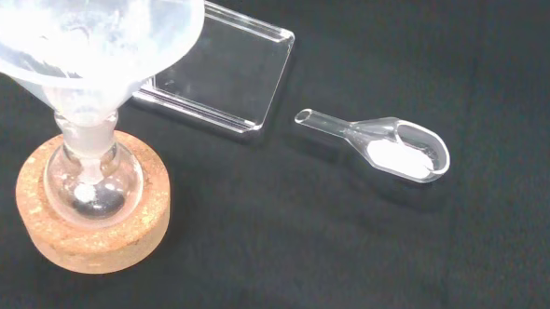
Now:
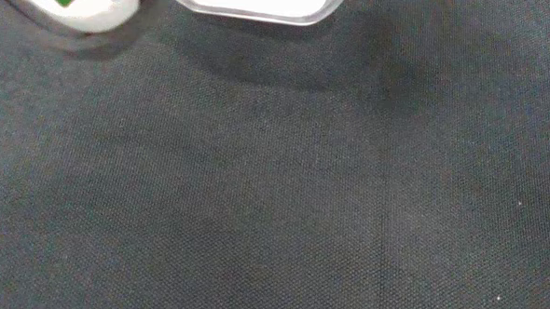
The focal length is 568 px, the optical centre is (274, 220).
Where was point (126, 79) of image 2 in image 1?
[348, 188]
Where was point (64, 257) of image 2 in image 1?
[326, 259]
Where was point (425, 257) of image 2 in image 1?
[468, 288]
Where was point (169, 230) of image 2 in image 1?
[366, 256]
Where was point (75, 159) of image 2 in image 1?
[329, 220]
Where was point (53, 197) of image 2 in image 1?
[321, 234]
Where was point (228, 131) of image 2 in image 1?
[391, 219]
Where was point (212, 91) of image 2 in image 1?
[384, 200]
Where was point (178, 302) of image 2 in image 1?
[370, 285]
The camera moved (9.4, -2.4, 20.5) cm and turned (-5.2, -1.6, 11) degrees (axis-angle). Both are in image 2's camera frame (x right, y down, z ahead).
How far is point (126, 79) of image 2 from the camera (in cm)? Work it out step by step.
In image 1: (348, 188)
Lens distortion: small
With the camera's turn undone = (348, 188) rotated by (5.2, 1.6, -11) degrees = (352, 121)
Parallax in x = 352 - 126 = 226 px
Pixels from centre = 352 - 274 = 78 px
Depth = (focal length · move right - pixels from centre · move ahead) / parallax = (568 · 9.4 - 78 · 20.5) / 226 = (5339.2 - 1599) / 226 = 3740.2 / 226 = 16.5 cm
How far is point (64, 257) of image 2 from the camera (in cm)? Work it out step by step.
In image 1: (326, 259)
Lens distortion: small
With the camera's turn undone = (326, 259) rotated by (5.2, 1.6, -11) degrees = (343, 196)
Parallax in x = 343 - 64 = 279 px
Pixels from centre = 343 - 274 = 69 px
Depth = (focal length · move right - pixels from centre · move ahead) / parallax = (568 · 9.4 - 69 · 20.5) / 279 = (5339.2 - 1414.5) / 279 = 3924.7 / 279 = 14.1 cm
